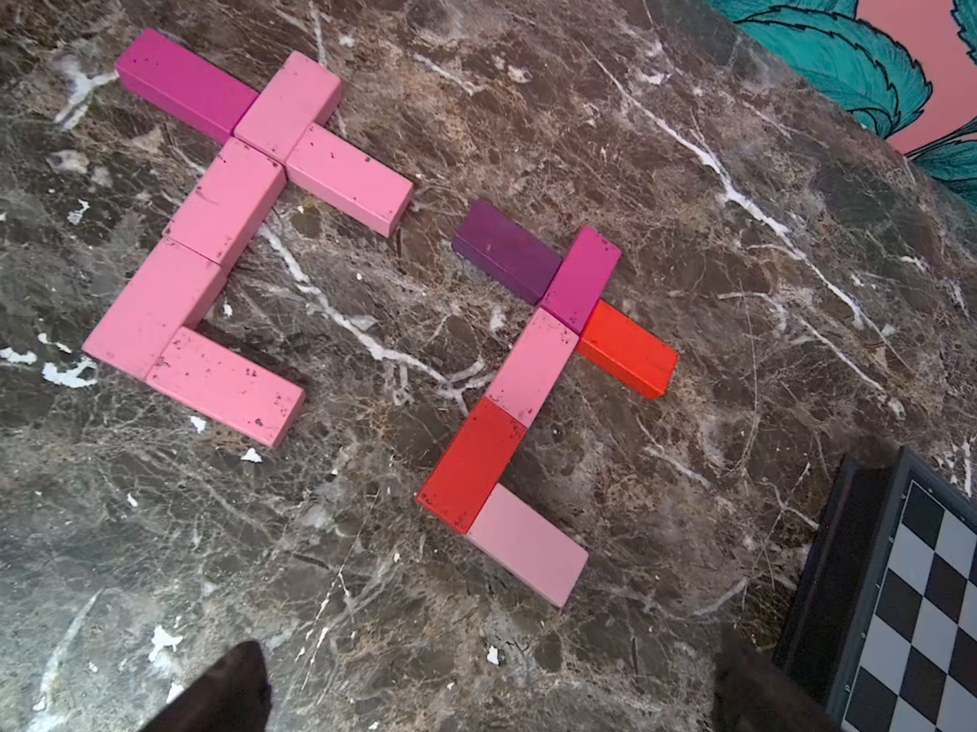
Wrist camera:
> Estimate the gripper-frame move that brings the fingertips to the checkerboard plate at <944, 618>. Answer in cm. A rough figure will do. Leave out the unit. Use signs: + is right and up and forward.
26, -14, 13
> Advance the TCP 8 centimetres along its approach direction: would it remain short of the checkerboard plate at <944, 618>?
Yes.
